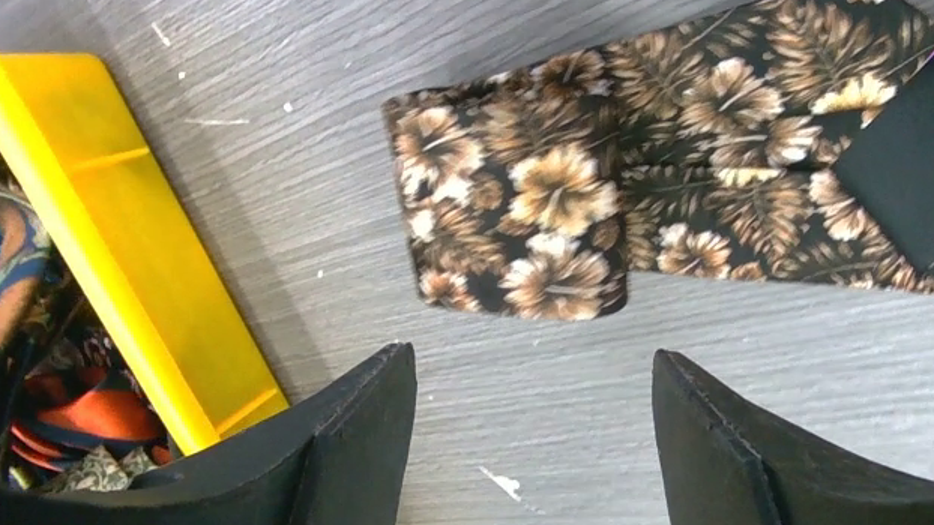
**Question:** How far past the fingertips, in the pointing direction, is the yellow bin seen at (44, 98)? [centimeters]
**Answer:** 13.6 cm.

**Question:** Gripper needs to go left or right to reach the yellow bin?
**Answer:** Left.

